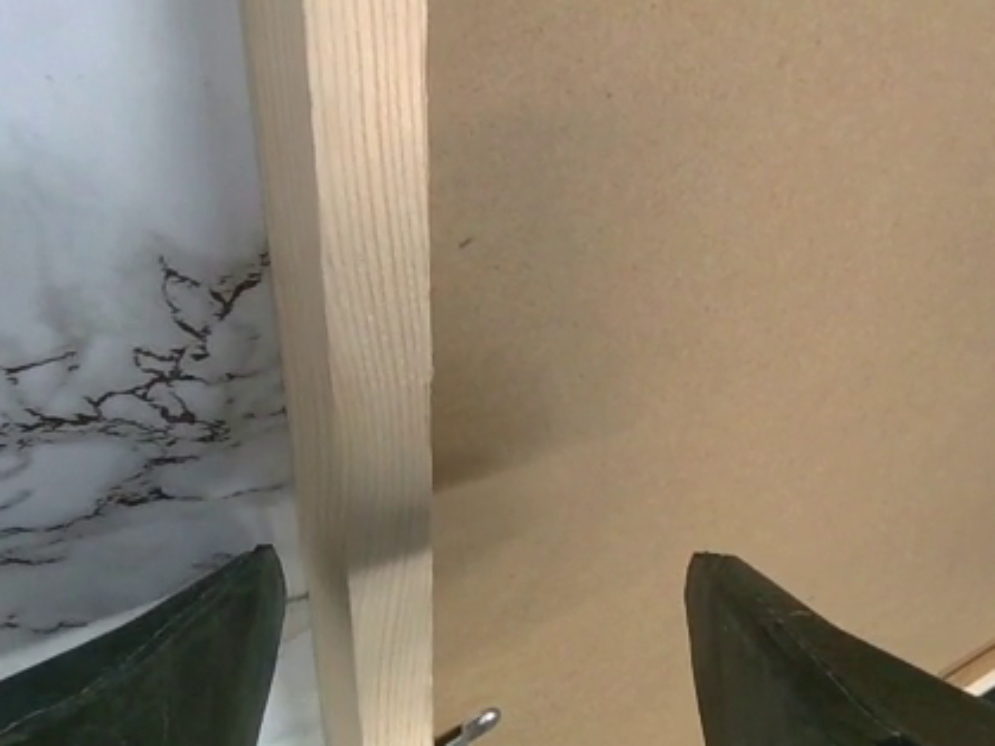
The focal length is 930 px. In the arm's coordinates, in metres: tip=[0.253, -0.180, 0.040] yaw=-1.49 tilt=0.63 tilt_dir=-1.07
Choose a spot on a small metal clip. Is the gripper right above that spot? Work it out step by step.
Small metal clip: pixel (454, 744)
Spot straight below the gripper: (425, 506)
Offset right in the picture: about 0.002 m
Offset up in the picture: about -0.070 m
Picture right, in the arm's axes = (cos(yaw), sin(yaw)) = (cos(-1.49), sin(-1.49)) = (0.081, -0.997)
Picture up, in the arm's axes = (-sin(yaw), cos(yaw)) = (0.997, 0.081)
Move = offset right * picture right + offset up * picture up = 0.002 * (0.081, -0.997) + (-0.070) * (0.997, 0.081) = (-0.070, -0.008) m
Goal = tip + move = (0.253, -0.180) + (-0.070, -0.008) = (0.183, -0.188) m
Distance to move = sqrt((-0.070)^2 + (-0.008)^2) = 0.070 m
Lined up (within 0.02 m)? 0.070 >= 0.02, so no
